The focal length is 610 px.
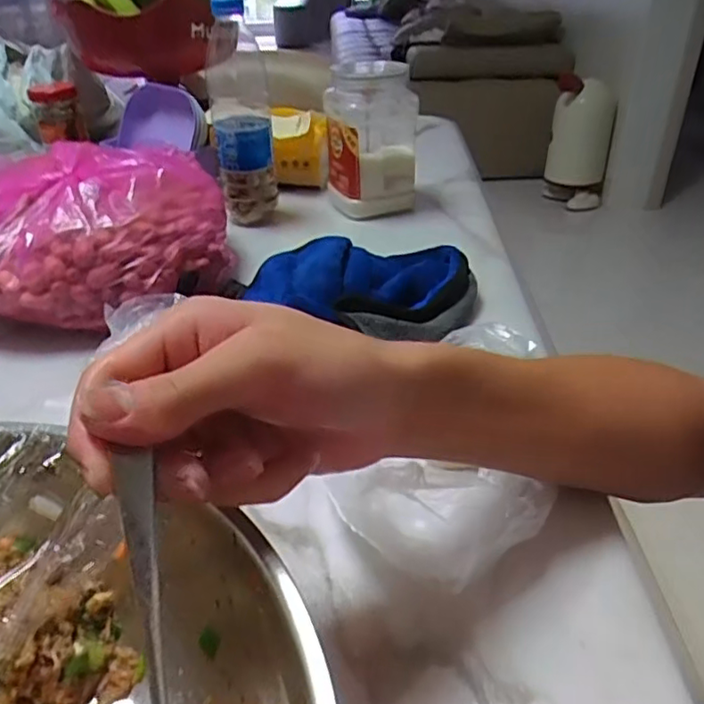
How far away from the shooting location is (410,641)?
288 millimetres

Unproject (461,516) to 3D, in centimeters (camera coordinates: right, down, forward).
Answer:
(5.4, 8.1, 30.2)

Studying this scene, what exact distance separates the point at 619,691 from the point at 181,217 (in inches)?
17.78

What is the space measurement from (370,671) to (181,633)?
86 mm

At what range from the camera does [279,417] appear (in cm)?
22.5

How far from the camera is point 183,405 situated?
205 mm

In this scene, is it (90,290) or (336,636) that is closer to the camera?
(336,636)

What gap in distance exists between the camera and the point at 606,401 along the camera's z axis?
336mm

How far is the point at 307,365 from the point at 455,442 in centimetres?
10.5

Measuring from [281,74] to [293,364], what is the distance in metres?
1.135

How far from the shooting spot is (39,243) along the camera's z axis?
0.480 meters

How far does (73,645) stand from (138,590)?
0.381 feet

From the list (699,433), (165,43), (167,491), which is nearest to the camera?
(167,491)

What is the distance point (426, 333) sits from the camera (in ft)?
1.547

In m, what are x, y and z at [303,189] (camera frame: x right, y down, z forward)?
(-0.061, -0.205, 0.773)

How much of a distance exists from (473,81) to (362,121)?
89.35 inches

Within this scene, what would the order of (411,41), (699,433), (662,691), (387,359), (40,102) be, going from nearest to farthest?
1. (387,359)
2. (662,691)
3. (699,433)
4. (40,102)
5. (411,41)

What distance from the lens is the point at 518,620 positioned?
29.1cm

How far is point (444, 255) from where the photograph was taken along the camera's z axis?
57.7cm

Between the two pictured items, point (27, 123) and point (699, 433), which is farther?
point (27, 123)

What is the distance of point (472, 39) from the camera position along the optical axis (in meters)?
2.420

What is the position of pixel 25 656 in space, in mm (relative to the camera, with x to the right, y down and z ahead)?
(-137, 127, 257)

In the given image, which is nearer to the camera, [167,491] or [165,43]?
[167,491]
